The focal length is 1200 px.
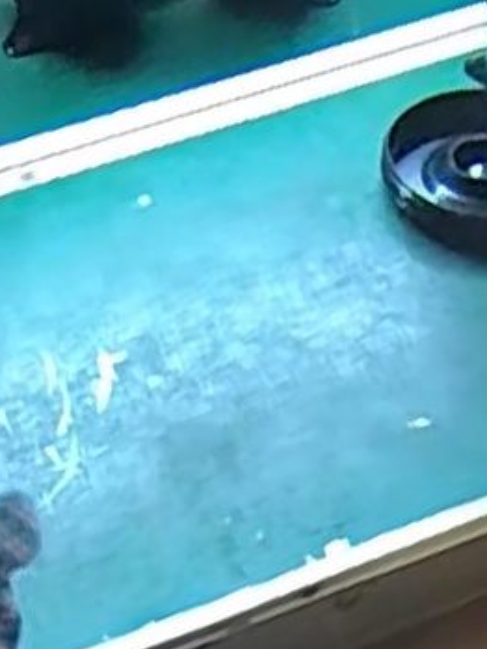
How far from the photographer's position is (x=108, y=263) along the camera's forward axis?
0.74 meters

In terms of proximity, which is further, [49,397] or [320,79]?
[320,79]

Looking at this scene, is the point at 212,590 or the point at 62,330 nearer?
the point at 212,590

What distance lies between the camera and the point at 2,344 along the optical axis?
2.274 feet

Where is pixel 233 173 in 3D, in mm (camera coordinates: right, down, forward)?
(-7, -99, 791)

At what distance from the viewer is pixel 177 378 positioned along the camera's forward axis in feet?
2.22

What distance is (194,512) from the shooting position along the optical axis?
24.56 inches

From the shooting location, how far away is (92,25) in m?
0.90

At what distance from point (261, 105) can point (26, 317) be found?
0.800 ft

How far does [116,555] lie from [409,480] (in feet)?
0.51

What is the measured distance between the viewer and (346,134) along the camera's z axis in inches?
32.11

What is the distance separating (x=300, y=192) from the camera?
2.553 ft

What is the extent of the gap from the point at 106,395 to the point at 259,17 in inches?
18.52

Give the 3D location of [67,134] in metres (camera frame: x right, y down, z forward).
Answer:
(-0.120, -0.130, 0.815)

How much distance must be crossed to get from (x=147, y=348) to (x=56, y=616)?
174mm

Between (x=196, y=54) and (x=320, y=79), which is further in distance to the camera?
(x=196, y=54)

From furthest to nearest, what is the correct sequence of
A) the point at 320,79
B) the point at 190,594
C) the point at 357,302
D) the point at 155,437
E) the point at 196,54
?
the point at 196,54
the point at 320,79
the point at 357,302
the point at 155,437
the point at 190,594

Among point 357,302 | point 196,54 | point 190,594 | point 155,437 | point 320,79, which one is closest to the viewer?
point 190,594

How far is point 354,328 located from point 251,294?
6.3 centimetres

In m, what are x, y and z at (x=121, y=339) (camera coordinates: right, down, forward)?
(-0.070, 0.009, 0.694)

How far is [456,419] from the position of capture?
66.8 centimetres

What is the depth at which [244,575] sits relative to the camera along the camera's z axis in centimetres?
60.0

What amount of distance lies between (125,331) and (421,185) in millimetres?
222
